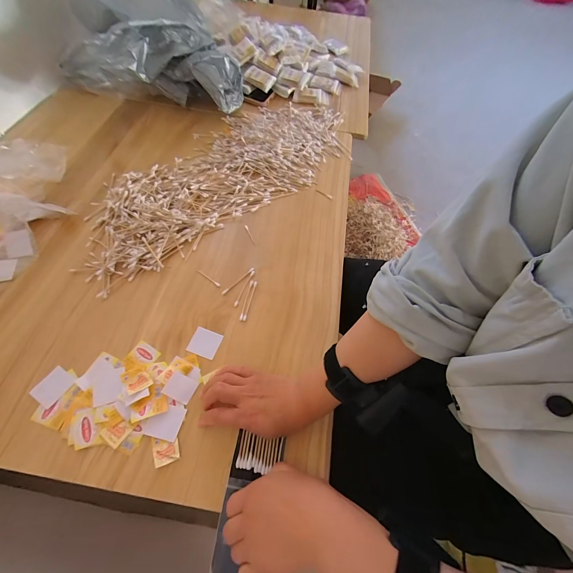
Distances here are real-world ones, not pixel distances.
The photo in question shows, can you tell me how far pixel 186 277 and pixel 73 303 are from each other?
0.175m

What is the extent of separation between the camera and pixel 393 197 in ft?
4.408

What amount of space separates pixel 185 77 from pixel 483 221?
75.0 cm

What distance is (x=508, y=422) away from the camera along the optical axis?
187mm

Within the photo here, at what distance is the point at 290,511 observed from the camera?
0.239 m

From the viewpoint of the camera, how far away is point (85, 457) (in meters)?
0.322

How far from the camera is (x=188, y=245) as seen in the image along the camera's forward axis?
48.4cm

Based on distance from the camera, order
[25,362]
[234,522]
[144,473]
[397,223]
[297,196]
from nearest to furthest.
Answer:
[234,522] → [144,473] → [25,362] → [297,196] → [397,223]

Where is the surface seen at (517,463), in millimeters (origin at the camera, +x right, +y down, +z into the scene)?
(152, 116, 176)

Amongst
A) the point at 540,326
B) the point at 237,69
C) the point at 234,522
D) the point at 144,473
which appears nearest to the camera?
the point at 540,326

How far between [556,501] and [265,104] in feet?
2.873

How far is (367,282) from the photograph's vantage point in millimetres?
471

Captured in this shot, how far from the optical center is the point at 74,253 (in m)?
0.473

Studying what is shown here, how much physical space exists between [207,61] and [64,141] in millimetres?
471

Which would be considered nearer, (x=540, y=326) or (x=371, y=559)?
(x=540, y=326)

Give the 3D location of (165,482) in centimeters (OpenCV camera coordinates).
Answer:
(-14.1, 22.9, 31.4)

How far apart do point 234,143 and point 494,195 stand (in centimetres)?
56.9

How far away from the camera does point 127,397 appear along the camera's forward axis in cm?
34.7

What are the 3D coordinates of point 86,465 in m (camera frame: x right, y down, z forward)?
(-0.237, 0.212, 0.318)

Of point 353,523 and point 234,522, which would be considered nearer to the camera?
point 353,523

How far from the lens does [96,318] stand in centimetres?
41.3

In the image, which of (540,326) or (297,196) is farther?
(297,196)

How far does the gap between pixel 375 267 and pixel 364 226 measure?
2.287ft
